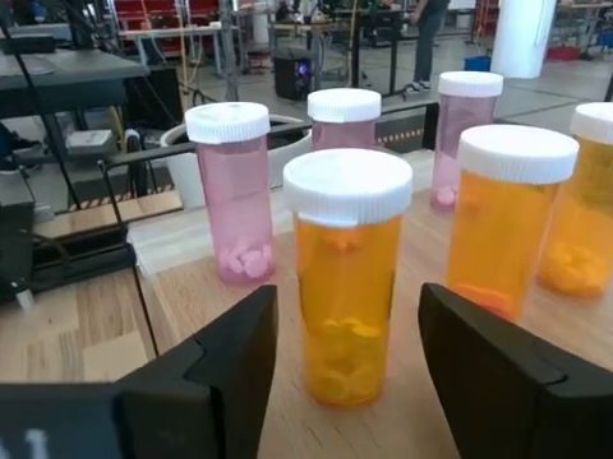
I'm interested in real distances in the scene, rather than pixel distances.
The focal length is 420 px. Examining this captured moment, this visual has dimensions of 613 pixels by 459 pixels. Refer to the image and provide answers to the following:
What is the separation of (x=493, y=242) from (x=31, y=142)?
3.462 metres

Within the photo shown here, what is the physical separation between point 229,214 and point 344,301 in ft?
0.216

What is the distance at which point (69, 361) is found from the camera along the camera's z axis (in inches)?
12.49

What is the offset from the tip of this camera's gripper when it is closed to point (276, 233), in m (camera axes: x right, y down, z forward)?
(-0.025, -0.017, 0.075)

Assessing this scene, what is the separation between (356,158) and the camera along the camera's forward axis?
0.295ft

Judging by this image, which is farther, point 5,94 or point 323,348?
point 5,94

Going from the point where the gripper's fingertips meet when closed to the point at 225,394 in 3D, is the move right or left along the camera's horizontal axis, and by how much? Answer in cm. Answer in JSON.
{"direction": "left", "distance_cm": 2.4}

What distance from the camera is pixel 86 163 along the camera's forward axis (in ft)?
9.775

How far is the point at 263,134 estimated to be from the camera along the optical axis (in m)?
0.134

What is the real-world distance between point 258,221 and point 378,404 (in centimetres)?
7.3

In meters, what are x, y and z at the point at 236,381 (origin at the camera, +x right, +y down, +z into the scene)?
(-0.012, 0.025, 0.068)

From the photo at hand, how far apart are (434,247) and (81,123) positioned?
142.49 inches

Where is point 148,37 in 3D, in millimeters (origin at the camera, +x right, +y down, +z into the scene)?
(-1872, -2284, 4913)

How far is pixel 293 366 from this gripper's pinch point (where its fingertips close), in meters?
0.028

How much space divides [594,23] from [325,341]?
687.0 cm

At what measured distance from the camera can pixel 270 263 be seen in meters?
0.158

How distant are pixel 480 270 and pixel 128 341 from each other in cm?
30.4

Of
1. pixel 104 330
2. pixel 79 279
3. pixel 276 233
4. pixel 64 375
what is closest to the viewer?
pixel 276 233

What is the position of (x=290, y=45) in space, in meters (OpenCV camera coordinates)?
(-0.195, -2.280, 5.105)

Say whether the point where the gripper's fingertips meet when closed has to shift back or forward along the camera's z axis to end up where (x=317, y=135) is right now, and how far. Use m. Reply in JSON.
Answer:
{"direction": "forward", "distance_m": 0.042}

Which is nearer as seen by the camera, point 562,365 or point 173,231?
point 562,365

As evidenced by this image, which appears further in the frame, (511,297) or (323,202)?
(511,297)

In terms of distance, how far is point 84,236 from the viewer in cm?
45.2

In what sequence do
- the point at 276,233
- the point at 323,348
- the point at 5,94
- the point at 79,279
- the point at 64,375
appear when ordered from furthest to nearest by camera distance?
the point at 5,94
the point at 79,279
the point at 64,375
the point at 276,233
the point at 323,348

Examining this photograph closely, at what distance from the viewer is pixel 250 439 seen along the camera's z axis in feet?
0.260

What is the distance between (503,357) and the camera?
6.6 cm

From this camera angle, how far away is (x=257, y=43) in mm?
5637
